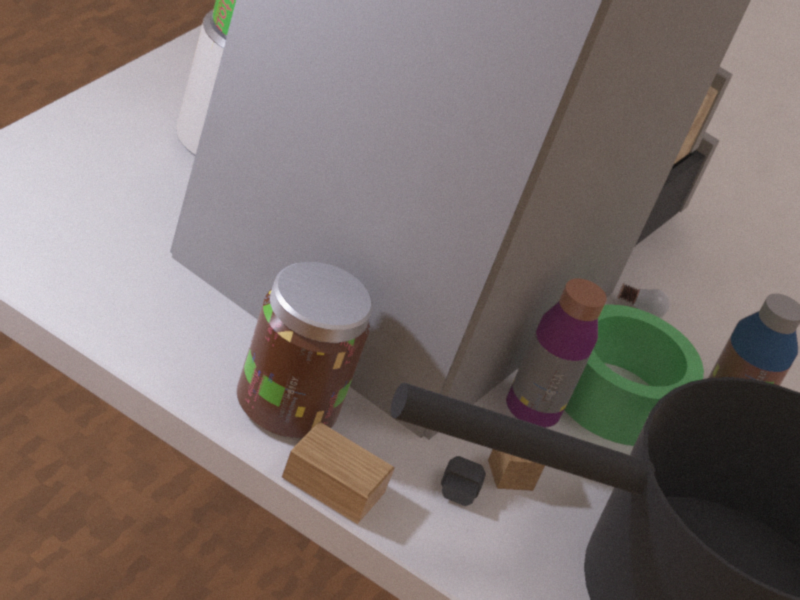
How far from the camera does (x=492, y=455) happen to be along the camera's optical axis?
1199 millimetres

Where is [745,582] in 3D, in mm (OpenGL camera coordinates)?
(203, -166, -1019)

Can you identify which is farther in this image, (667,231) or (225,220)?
(667,231)

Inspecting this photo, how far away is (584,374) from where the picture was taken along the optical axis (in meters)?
1.25

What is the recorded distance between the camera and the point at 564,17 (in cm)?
100.9

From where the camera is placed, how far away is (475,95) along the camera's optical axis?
106.6 cm

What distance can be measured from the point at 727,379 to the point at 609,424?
119 millimetres

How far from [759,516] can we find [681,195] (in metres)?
0.35

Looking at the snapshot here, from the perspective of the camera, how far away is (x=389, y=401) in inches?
47.54

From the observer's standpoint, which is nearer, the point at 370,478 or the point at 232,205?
the point at 370,478

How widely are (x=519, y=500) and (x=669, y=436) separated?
0.11m

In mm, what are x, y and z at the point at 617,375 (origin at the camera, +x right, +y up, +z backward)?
(156, -54, -1243)

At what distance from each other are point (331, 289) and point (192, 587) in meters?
0.91

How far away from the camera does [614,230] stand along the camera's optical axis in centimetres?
129.5

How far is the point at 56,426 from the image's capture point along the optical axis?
209.2cm

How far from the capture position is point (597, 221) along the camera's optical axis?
4.069ft

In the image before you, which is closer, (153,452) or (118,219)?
(118,219)
